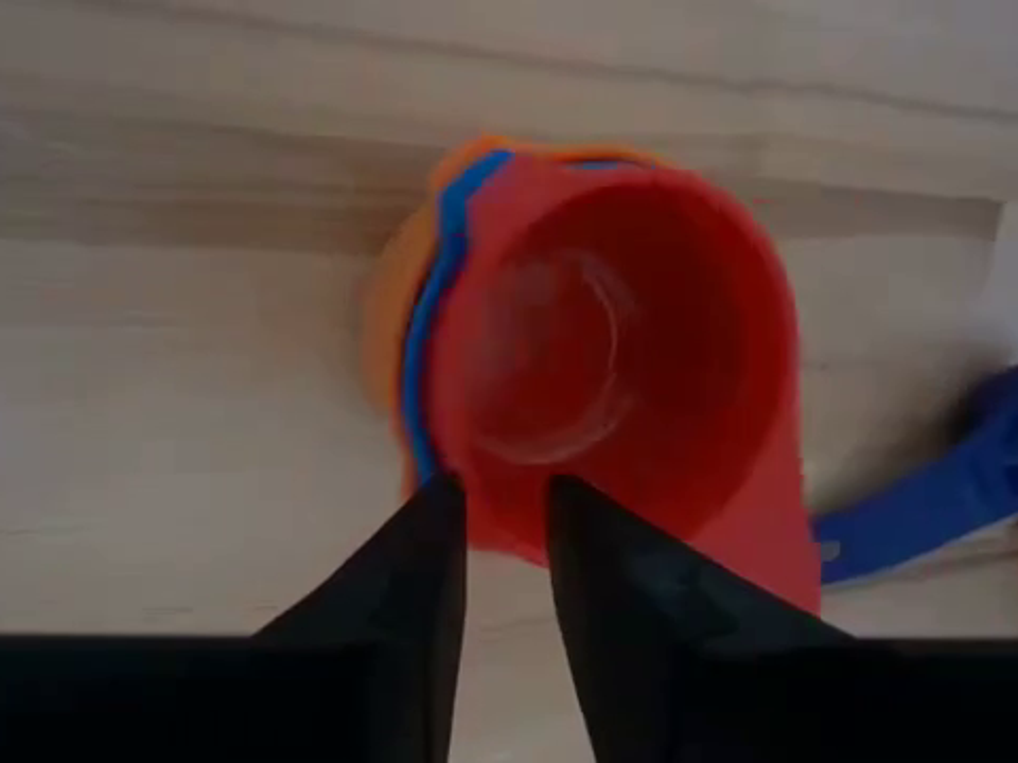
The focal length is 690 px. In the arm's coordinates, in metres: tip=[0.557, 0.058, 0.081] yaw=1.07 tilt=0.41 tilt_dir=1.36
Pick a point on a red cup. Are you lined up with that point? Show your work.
Red cup: at (620, 363)
Spot straight below the gripper: (374, 394)
Error right in the picture ≈ 0.060 m
Error up in the picture ≈ 0.008 m
Picture right, in the arm's axes = (cos(yaw), sin(yaw)) = (cos(1.07), sin(1.07)) = (0.480, 0.877)
Picture up, in the arm's axes = (-sin(yaw), cos(yaw)) = (-0.877, 0.480)
Move = error right × picture right + error up × picture up = 0.060 × (0.480, 0.877) + 0.008 × (-0.877, 0.480) = (0.022, 0.056) m
Target = tip + move = (0.557, 0.058) + (0.022, 0.056) = (0.579, 0.114) m
Length of the move = √(0.022² + 0.056²) = 0.060 m
Lined up (within 0.02 m)? 0.060 ≥ 0.02, so no
